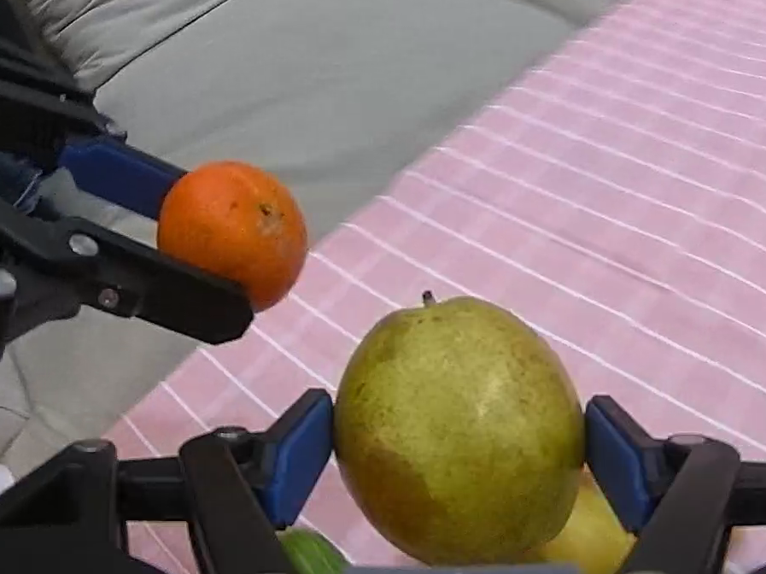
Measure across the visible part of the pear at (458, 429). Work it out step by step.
True size ≈ 5.4 cm
Edges: (334, 429), (583, 429)
Apparent size = 583 − 334 = 249 px
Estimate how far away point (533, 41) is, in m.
0.71
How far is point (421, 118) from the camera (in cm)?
62.5
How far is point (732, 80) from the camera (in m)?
0.61
